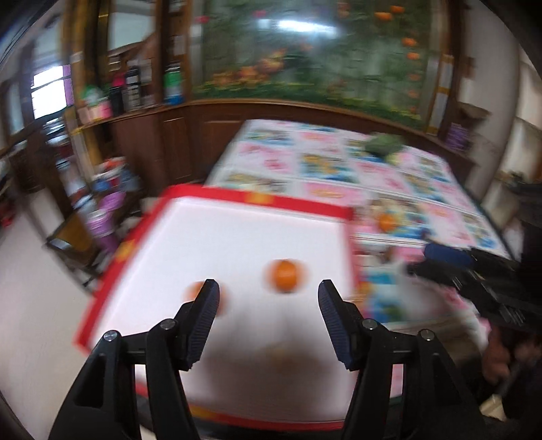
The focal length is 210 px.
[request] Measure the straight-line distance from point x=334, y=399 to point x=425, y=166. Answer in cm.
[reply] 74.6 cm or so.
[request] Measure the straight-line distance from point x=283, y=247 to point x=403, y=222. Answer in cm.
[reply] 24.6 cm or so.
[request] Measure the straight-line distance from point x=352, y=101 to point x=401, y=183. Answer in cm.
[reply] 109.8 cm or so.
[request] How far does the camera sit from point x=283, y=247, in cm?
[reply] Around 25.3 cm.
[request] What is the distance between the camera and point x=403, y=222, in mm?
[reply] 329 mm.
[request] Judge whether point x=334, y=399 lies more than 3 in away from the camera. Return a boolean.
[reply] True
